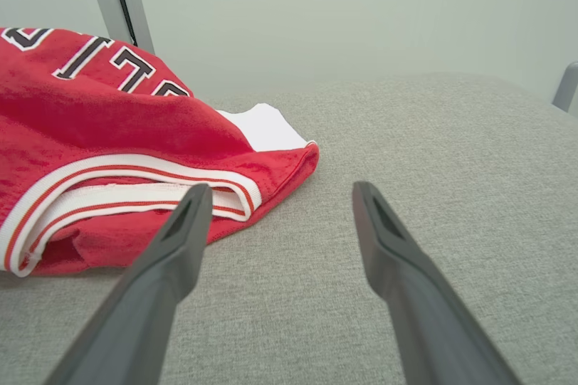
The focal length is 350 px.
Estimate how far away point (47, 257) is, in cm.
21.7
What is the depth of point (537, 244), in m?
0.22
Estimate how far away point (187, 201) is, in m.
0.10
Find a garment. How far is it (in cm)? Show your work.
Location: (52, 147)
Edge pixels: (99, 37), (104, 265)
Span in pixels = sqrt((104 - 99)^2 + (265 - 37)^2) = 228 px
True span: about 15.0 cm
Distance from the camera = focal length * true span / span in pixels = 350 * 15.0 / 228 = 23.0 cm
